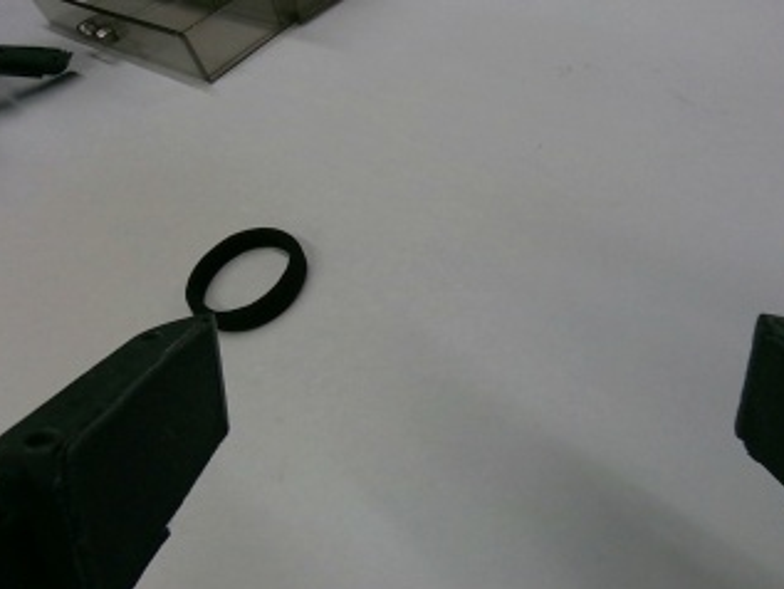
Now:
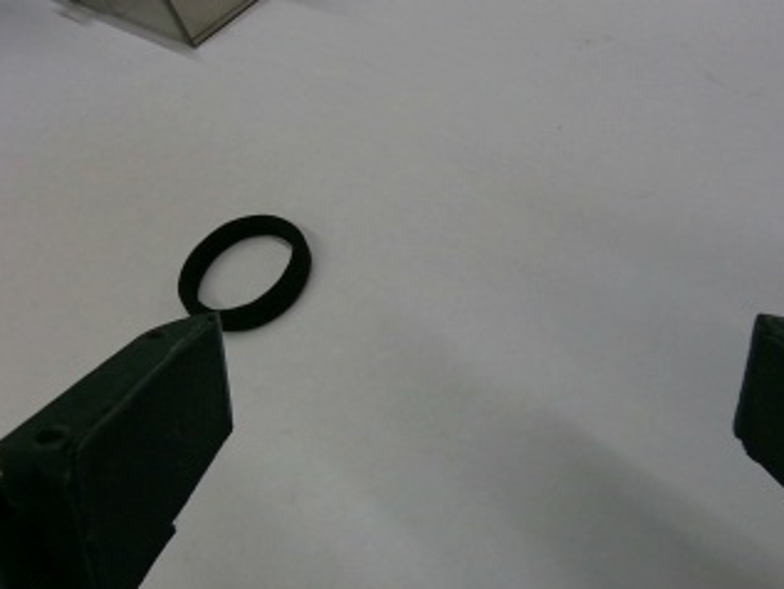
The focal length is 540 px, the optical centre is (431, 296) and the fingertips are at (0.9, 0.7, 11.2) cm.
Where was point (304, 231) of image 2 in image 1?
[301, 242]
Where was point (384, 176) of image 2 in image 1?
[377, 193]
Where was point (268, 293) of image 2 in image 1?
[265, 296]
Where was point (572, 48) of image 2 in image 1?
[556, 75]
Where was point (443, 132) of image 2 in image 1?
[434, 152]
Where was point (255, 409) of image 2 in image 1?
[250, 401]
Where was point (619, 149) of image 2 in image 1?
[598, 165]
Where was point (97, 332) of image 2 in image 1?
[111, 334]
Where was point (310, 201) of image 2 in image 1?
[308, 215]
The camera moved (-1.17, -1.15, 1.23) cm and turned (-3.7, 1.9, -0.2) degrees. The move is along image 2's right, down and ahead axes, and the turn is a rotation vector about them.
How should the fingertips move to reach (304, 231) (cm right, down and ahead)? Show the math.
Same point in image 1: (301, 242)
Lens distortion: small
Without the rotation = (301, 242) rotated by (3.7, -1.9, 0.2) degrees = (281, 205)
Shift in y = 205 − 231 = -26 px
Pixels from centre = 205 − 296 = -91 px
Depth = (focal length × move down − pixels from centre × move ahead) / shift = (540 × (-1.15) − (-91) × 1.23) / (-26) = (-621 − (-111.93)) / (-26) = -509.07 / (-26) = 19.6 cm
Right of the camera = (x − centre x) × depth / focal length = (304 − 431) × 19.6 / 540 = -4.6 cm
Down from the camera = (y − centre y) × depth / focal length = (231 − 296) × 19.6 / 540 = -2.4 cm
Offset = (right, down, depth) − fingertips = (-4.6, -2.4, 19.6) − (0.9, 0.7, 11.2) = (-5.5, -3.1, 8.4) cm
Between the fingers? no
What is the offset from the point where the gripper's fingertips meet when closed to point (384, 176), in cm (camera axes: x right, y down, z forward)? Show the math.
Same point in image 1: (377, 193)
Lens distortion: small
Without the rotation = (377, 193) rotated by (3.7, -1.9, 0.2) degrees = (358, 156)
Shift in x = 358 − 384 = -26 px
Pixels from centre = 358 − 431 = -73 px
Depth = (focal length × move right − pixels from centre × move ahead) / shift = (540 × (-1.17) − (-73) × 1.23) / (-26) = (-631.8 − (-89.79)) / (-26) = -542.01 / (-26) = 20.8 cm
Right of the camera = (x − centre x) × depth / focal length = (384 − 431) × 20.8 / 540 = -1.8 cm
Down from the camera = (y − centre y) × depth / focal length = (176 − 296) × 20.8 / 540 = -4.6 cm
Offset = (right, down, depth) − fingertips = (-1.8, -4.6, 20.8) − (0.9, 0.7, 11.2) = (-2.7, -5.3, 9.6) cm
Between the fingers? no
